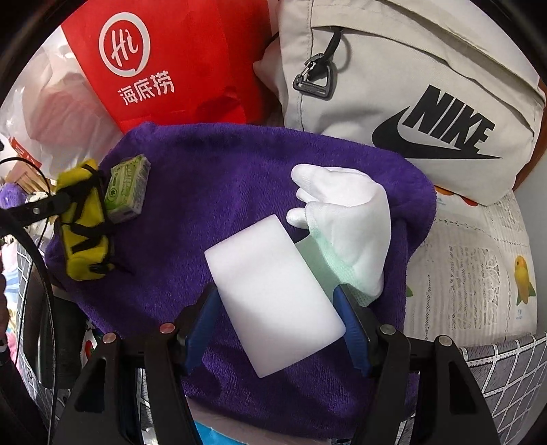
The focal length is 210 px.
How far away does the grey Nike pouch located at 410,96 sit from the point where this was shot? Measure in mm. 109 millimeters.
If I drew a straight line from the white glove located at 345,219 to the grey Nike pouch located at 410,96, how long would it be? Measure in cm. 12 centimeters.
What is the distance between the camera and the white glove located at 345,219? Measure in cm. 10 centimeters.
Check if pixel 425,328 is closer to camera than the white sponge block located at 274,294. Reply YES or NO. NO.
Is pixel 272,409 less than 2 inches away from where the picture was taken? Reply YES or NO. NO.
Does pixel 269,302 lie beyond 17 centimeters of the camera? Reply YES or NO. NO.
